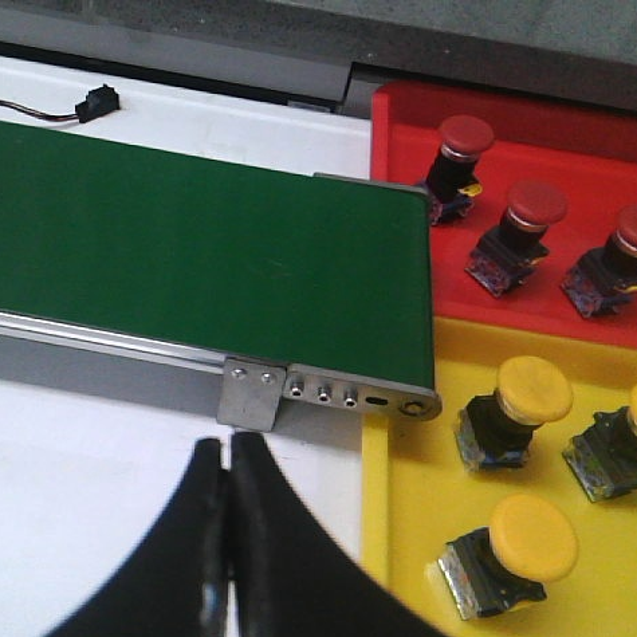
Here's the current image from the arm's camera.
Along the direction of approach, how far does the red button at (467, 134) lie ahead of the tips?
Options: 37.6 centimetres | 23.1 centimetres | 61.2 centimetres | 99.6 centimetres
37.6 centimetres

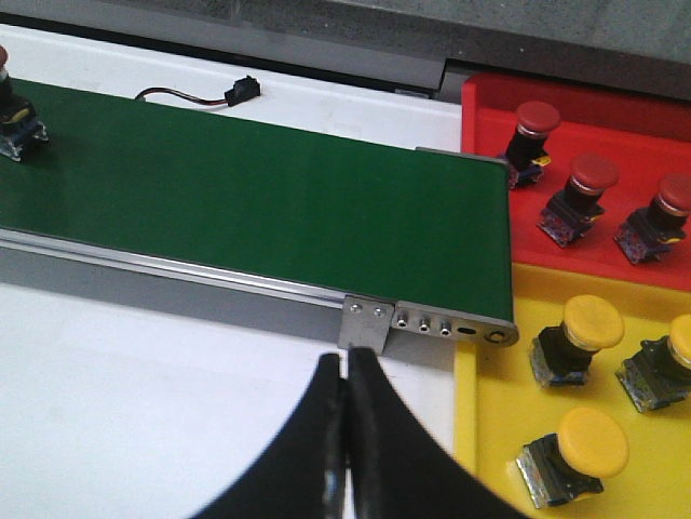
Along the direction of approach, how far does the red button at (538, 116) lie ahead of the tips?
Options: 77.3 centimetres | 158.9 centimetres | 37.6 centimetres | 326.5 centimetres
37.6 centimetres

